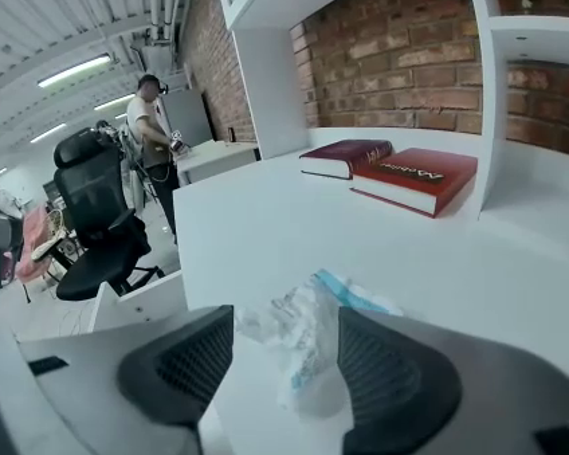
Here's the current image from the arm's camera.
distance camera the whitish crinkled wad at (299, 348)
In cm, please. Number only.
13.6
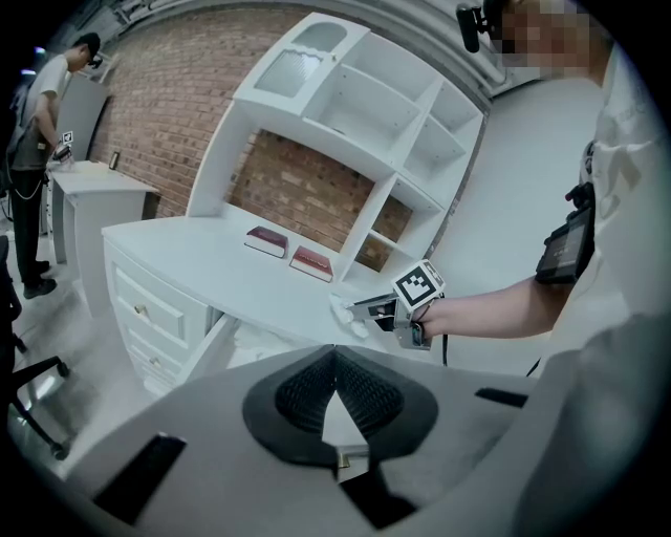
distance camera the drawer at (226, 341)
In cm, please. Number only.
30.8
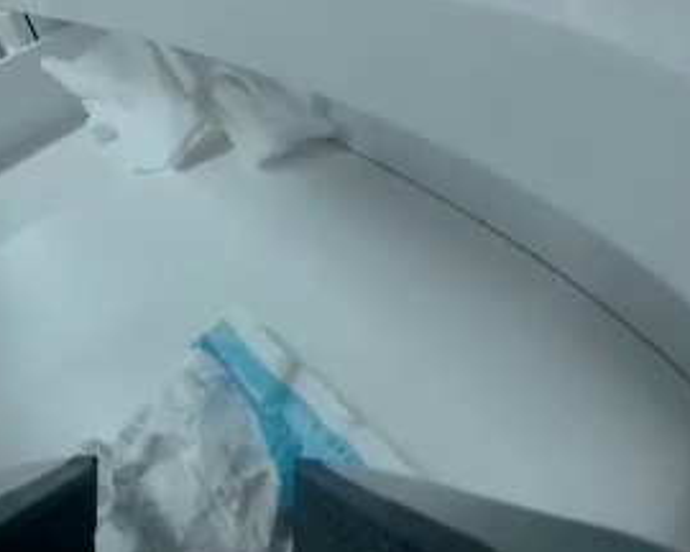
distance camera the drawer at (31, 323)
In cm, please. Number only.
14.7
